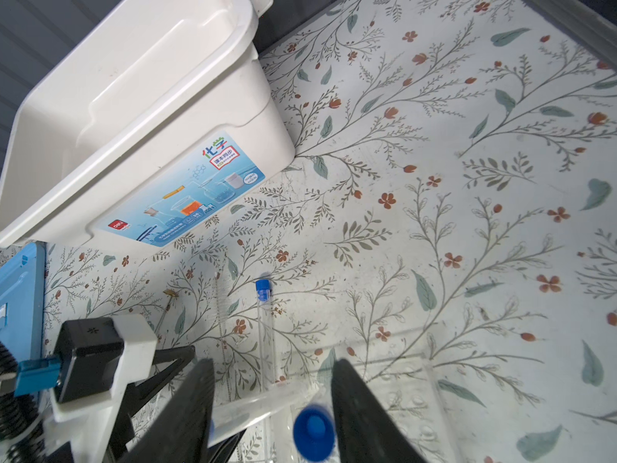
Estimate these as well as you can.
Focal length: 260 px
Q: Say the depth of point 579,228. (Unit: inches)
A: Around 9.2 inches.
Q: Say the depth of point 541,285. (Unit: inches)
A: Around 9.0 inches.
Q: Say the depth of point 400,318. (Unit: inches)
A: Around 9.8 inches.
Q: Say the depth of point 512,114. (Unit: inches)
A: Around 10.9 inches.
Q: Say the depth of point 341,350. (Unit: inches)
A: Around 10.0 inches.
